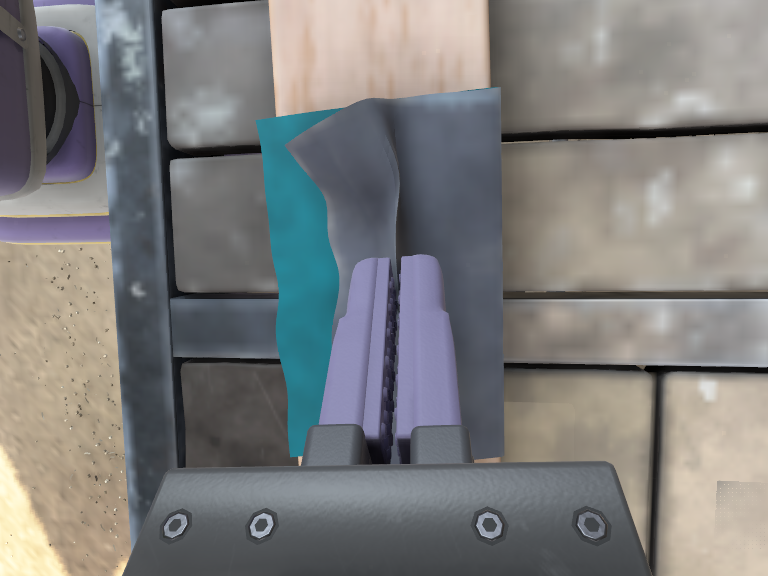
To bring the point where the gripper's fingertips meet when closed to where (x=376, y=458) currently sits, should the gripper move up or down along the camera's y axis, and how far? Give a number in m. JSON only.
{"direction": "down", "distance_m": 0.036}

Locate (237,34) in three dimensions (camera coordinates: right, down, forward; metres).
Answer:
(-0.065, -0.113, 0.202)

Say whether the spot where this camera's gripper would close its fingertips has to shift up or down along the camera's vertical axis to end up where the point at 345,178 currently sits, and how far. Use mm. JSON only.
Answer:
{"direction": "up", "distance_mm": 29}

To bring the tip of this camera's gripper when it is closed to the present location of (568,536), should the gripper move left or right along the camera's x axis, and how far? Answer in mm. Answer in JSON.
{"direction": "right", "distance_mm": 19}

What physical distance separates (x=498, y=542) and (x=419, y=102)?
115 millimetres

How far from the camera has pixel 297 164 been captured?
5.72 inches

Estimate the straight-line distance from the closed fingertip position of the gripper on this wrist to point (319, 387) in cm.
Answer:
4.9

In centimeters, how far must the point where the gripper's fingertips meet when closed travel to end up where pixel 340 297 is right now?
2.3

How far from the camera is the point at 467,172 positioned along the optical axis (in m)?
0.14

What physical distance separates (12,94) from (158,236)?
0.24m

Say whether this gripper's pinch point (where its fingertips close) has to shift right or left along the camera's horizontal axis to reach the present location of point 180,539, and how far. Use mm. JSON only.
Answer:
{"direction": "left", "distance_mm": 33}

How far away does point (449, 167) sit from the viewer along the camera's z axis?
0.14 metres

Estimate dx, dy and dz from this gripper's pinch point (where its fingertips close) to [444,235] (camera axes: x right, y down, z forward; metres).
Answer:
(0.014, -0.013, 0.006)

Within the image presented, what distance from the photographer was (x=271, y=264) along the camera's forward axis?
210mm

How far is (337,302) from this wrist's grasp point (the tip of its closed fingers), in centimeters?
2.4

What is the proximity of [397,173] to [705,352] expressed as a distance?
0.16 m

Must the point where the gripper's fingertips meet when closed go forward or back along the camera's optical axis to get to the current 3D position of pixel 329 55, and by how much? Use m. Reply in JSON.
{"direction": "forward", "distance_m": 0.040}

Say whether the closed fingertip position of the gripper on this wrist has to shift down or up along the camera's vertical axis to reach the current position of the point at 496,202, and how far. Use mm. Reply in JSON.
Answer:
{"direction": "up", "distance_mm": 23}

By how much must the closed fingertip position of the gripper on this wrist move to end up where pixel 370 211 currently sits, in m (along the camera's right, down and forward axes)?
(-0.008, -0.020, 0.005)

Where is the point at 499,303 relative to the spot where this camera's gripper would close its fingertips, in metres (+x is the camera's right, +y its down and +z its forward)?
(0.032, 0.008, 0.011)
